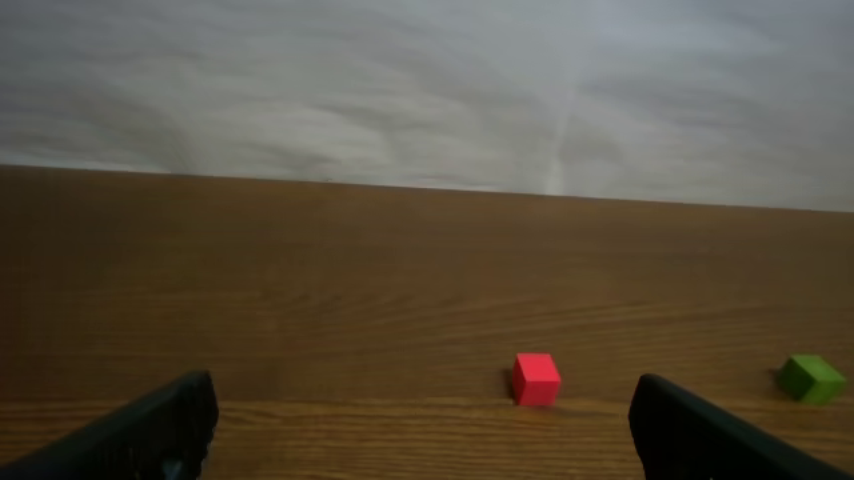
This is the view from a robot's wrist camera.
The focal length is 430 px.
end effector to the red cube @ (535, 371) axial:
168 mm.
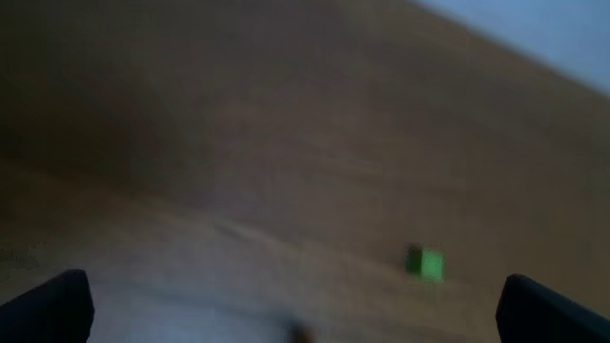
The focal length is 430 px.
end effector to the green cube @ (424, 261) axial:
288 mm.
